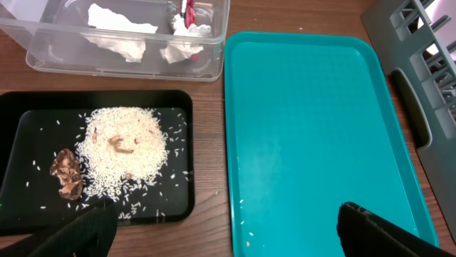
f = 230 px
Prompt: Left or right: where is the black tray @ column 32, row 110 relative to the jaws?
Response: left

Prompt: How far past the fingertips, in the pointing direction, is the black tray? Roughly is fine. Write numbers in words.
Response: twenty-five centimetres

